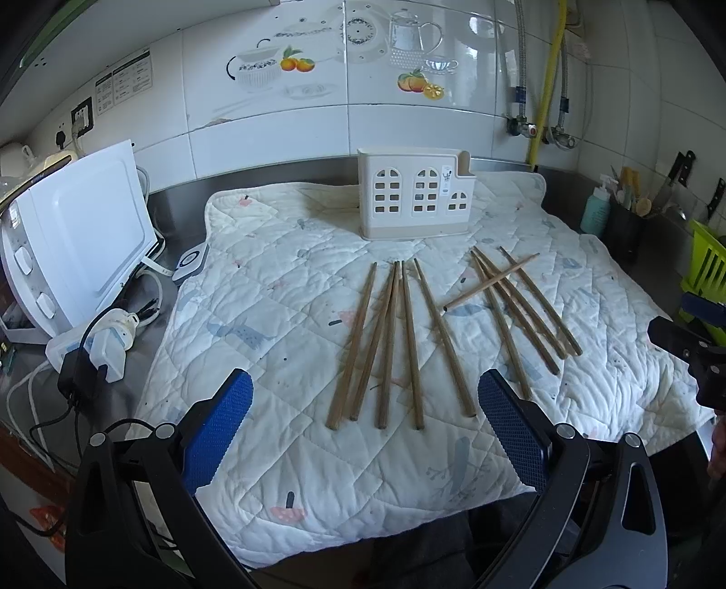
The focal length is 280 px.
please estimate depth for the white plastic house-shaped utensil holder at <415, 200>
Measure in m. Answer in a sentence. Measured from the camera, the white plastic house-shaped utensil holder at <415, 200> is 0.415m away.
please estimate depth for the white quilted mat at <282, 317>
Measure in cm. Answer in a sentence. From where the picture was taken, the white quilted mat at <282, 317> is about 30.4cm away.
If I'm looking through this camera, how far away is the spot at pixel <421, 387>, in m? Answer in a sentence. The distance between the lens and the spot at pixel <421, 387> is 0.232m.
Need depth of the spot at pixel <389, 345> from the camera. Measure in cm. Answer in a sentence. The camera is separated from the spot at pixel <389, 345> by 26.8cm.
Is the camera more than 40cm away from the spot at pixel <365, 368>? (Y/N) N
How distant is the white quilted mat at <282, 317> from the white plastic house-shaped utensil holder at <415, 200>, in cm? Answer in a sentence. The distance of the white plastic house-shaped utensil holder at <415, 200> from the white quilted mat at <282, 317> is about 26.8cm.
